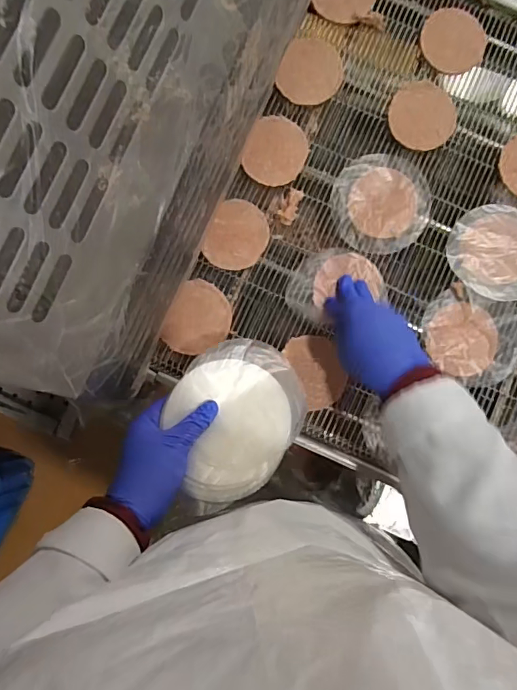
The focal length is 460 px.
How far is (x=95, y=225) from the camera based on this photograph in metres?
0.325

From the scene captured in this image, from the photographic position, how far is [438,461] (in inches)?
14.73

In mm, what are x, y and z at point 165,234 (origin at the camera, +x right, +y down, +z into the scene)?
(-78, -93, 392)

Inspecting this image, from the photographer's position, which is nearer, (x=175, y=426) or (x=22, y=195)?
(x=22, y=195)

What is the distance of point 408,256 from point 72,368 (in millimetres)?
412

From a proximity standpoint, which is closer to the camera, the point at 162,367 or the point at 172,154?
the point at 172,154

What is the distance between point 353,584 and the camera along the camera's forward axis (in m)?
0.205

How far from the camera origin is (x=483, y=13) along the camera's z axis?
0.599 m

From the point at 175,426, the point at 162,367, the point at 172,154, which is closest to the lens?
the point at 172,154

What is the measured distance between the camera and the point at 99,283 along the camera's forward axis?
0.339 m

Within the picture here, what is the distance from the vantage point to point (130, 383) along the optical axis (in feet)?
1.520

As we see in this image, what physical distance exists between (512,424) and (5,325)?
1.763ft

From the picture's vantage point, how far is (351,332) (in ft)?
1.529

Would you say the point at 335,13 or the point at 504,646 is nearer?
the point at 504,646

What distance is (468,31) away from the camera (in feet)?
1.955

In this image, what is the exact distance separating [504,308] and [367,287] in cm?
17.0

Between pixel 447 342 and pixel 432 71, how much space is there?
0.349m

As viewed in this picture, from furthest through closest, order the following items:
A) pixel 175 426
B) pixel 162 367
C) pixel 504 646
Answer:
1. pixel 162 367
2. pixel 175 426
3. pixel 504 646

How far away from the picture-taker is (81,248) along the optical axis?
320mm

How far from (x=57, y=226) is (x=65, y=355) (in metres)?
0.090

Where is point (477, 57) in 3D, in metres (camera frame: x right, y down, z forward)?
(0.280, -0.367, 0.593)

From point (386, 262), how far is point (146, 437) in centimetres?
34.8

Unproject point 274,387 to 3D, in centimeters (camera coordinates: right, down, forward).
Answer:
(1.6, 4.2, 45.9)
